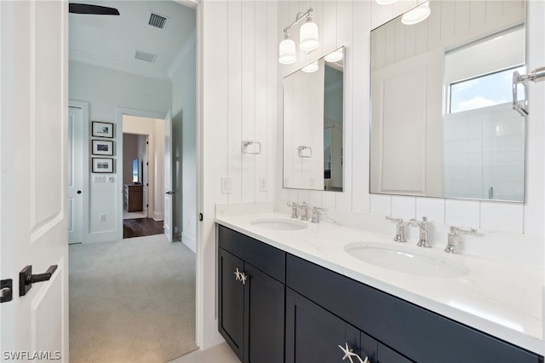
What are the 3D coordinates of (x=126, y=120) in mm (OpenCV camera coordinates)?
(-3741, -1560, 6133)

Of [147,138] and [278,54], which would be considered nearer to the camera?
[278,54]

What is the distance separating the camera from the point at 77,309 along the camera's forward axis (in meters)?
2.07

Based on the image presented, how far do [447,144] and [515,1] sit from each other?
555 millimetres

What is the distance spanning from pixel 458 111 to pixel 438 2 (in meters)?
0.53

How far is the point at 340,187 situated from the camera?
5.05 ft

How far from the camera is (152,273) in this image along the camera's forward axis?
2.88 meters

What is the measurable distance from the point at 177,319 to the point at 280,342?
1.27m

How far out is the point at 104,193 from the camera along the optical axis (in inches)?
163

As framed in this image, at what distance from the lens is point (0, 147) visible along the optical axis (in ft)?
1.72

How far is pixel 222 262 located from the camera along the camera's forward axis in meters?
1.67

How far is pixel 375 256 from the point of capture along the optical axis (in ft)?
3.68

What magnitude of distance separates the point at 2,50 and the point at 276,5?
2045 mm

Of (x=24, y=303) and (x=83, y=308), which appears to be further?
(x=83, y=308)

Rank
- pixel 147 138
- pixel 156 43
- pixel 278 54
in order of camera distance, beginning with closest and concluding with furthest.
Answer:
1. pixel 278 54
2. pixel 156 43
3. pixel 147 138

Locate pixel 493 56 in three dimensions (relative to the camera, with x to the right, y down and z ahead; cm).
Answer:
(88, -49, 95)

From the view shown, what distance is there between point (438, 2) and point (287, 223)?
1465 mm

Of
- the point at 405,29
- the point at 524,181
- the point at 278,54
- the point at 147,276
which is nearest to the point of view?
the point at 524,181

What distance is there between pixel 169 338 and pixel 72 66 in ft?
14.4

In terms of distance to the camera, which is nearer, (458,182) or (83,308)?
(458,182)

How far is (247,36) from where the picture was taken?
1.88m

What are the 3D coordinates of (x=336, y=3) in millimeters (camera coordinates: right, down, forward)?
(412, -1139, 1536)

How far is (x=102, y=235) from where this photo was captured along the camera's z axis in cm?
412
